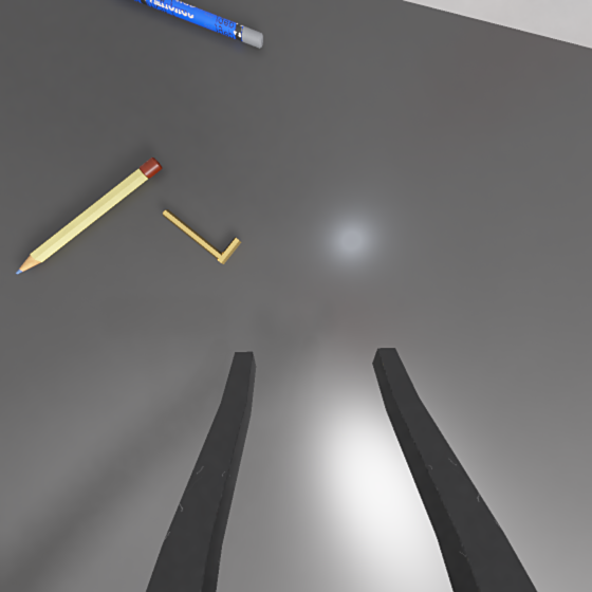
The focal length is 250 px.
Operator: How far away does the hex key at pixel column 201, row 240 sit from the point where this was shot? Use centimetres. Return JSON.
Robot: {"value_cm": 19.0}
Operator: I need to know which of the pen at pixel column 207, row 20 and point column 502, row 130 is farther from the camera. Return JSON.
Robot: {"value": "point column 502, row 130"}
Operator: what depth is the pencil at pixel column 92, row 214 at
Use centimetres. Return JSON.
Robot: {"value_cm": 18.1}
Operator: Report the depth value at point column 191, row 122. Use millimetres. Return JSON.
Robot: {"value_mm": 186}
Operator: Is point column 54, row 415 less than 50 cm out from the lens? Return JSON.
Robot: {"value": true}
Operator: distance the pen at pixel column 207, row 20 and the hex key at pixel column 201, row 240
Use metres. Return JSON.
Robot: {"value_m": 0.153}
